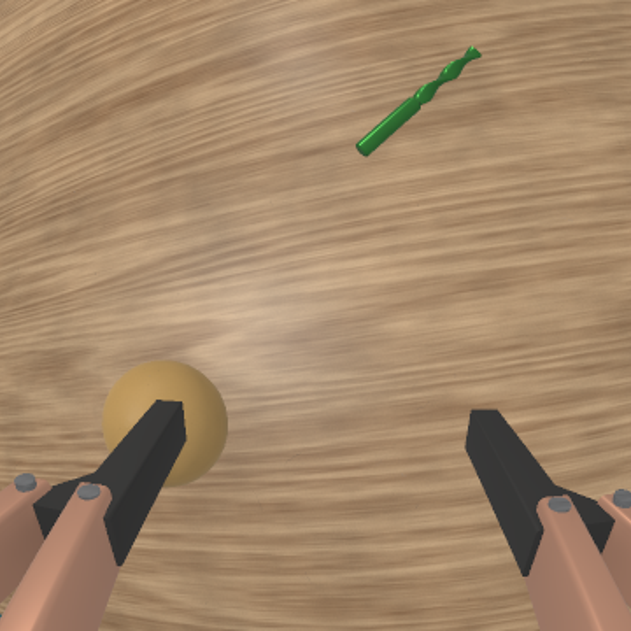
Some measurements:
Prompt: Where along the depth axis is the ball, counting from the camera? Use millimeters.
Response: About 217 mm.

Prompt: Can you confirm the jaws are lined up with the ball to within 34 mm?
Response: No.

Prompt: How far left or right should I steer the arm to line up with the drill bit? Use millimeters.
Response: 49 mm to the right.

Prompt: Do you know how far the fingertips are from the spot at <74, 120>? Use millimeters.
Response: About 366 mm.

Prompt: Please give the horizontal and the vertical move that line up the jaws with the spot at <104, 37>. Use millimeters.
Response: 210 mm to the left; 211 mm up.

